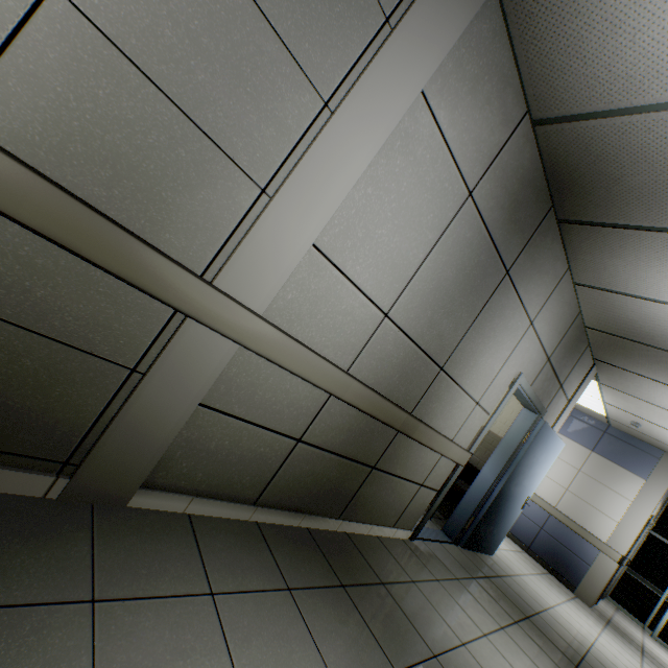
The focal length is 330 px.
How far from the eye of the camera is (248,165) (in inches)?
56.0

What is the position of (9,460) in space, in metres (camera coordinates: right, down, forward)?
(-1.28, 0.50, 1.32)

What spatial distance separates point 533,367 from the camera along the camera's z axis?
390 cm

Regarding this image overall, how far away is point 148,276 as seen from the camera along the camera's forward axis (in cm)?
132

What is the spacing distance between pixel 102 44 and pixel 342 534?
320cm

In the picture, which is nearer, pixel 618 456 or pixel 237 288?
pixel 237 288

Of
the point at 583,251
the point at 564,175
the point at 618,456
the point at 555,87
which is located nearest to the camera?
the point at 555,87

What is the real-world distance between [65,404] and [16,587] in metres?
0.60

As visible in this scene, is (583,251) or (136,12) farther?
(583,251)

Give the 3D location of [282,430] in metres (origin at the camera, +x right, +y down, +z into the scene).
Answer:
(-0.32, 0.60, 2.07)

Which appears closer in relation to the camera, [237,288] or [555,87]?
[237,288]

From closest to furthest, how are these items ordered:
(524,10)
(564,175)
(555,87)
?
(524,10), (555,87), (564,175)

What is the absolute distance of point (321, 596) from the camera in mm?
1948

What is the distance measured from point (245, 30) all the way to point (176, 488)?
211 cm

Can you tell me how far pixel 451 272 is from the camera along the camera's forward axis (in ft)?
8.00

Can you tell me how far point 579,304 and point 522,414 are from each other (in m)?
1.66

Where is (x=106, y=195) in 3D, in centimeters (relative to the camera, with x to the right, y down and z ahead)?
(-81, -50, 120)

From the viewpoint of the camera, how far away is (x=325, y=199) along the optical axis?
64.9 inches

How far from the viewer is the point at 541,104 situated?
217 centimetres

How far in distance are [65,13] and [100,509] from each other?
187 centimetres

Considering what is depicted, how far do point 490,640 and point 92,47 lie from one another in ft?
14.1

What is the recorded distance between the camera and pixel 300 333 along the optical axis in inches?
74.2

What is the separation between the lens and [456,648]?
91.7 inches
